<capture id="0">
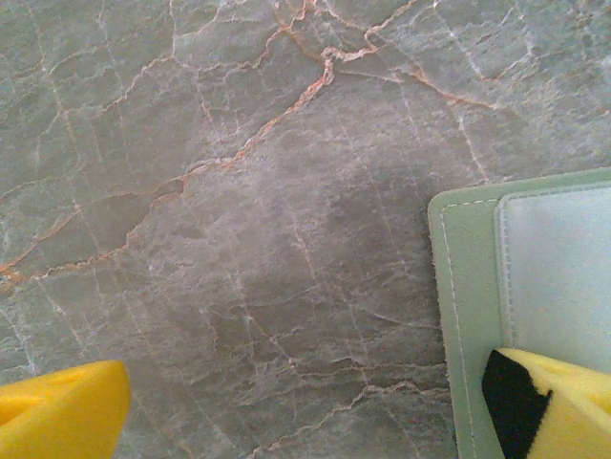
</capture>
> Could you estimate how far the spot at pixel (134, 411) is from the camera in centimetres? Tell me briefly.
Depth: 11.7cm.
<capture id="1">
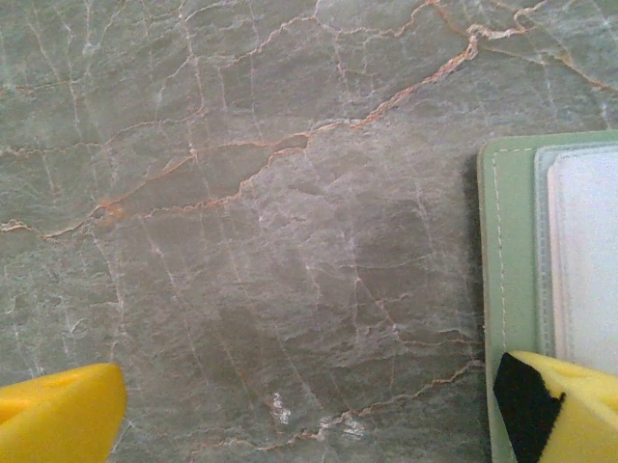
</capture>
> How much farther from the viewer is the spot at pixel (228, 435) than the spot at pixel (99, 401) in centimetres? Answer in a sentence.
The spot at pixel (228, 435) sits 3.3cm further back.
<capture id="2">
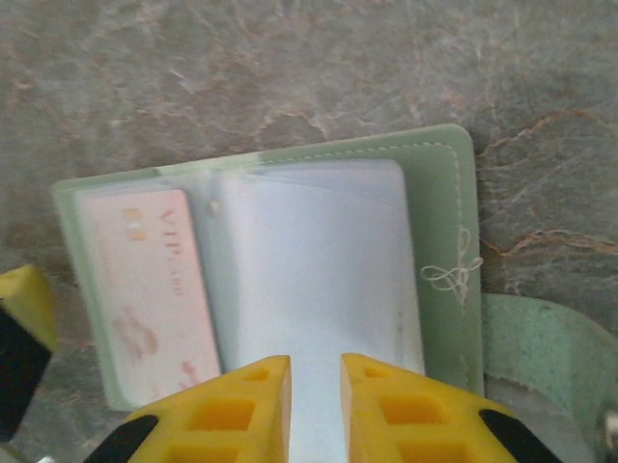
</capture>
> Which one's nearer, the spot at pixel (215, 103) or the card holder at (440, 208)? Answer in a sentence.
That's the card holder at (440, 208).
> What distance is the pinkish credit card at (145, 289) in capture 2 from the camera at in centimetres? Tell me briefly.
13.5cm from the camera.
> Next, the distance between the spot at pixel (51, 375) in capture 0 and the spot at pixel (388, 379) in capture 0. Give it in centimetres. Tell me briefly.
8.2cm
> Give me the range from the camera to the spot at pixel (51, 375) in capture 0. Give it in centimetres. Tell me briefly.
Maybe 8.3cm.
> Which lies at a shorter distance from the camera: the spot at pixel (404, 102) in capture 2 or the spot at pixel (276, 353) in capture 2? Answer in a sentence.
I'd say the spot at pixel (404, 102) in capture 2.
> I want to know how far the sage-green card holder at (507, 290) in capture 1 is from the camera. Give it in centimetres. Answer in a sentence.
The depth is 10.1cm.
